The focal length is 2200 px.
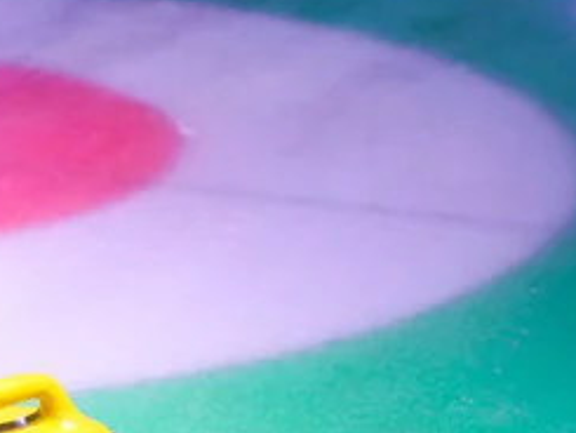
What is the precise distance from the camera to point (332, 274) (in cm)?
488

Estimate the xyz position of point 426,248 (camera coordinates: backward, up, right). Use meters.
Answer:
(-5.09, -0.07, 0.32)

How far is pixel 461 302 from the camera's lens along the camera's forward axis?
470 cm

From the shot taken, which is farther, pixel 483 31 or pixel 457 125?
pixel 483 31

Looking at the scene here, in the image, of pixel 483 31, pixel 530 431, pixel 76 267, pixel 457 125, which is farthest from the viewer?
pixel 483 31

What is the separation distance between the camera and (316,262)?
4967mm

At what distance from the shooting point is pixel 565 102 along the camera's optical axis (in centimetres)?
642

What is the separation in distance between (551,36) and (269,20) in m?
0.93

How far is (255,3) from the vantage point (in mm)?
7614

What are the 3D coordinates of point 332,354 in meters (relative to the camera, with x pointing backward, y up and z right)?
(-4.39, -0.27, 0.09)

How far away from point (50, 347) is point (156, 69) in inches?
94.4

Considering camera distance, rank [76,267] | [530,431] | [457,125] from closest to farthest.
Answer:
[530,431] → [76,267] → [457,125]

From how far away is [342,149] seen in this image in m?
5.93

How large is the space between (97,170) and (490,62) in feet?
5.61

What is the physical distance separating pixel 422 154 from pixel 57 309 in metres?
1.59

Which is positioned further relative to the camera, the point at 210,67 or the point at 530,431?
the point at 210,67

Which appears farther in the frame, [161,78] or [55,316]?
[161,78]

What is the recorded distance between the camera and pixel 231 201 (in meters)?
5.44

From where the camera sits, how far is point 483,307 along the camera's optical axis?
4.68m

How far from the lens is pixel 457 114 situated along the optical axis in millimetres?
6281

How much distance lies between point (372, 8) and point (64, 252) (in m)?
2.83

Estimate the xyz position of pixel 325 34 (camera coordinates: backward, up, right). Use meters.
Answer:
(-7.21, 0.59, 0.12)

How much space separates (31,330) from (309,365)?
588mm
